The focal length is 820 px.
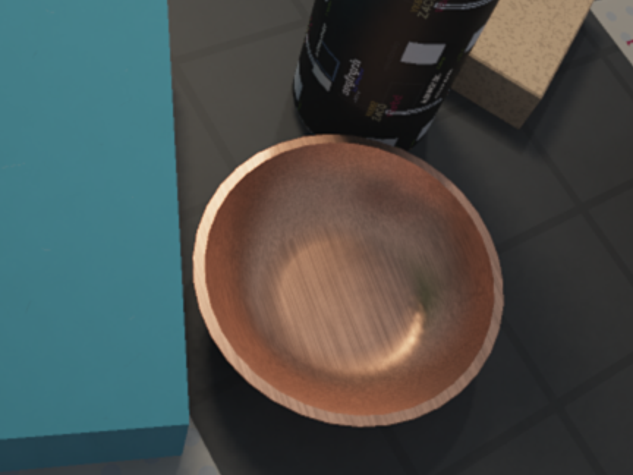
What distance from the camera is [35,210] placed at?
0.22 metres

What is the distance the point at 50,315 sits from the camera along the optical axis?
8.34 inches

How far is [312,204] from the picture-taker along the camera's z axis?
27.6 centimetres

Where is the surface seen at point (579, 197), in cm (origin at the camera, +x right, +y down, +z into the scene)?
(10.2, -1.6, 31.0)

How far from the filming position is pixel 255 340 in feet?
0.82

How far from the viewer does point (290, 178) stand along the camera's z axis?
0.27m

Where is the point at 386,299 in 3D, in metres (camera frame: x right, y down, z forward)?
(0.023, 0.021, 0.270)

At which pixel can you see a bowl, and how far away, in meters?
(348, 280), 0.270 meters

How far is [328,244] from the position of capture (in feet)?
0.90

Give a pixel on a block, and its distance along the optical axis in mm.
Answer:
(69, 227), 223 mm

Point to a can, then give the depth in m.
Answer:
(402, 16), 0.228 m

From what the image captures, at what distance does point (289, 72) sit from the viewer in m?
0.31

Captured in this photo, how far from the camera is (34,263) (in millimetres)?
217
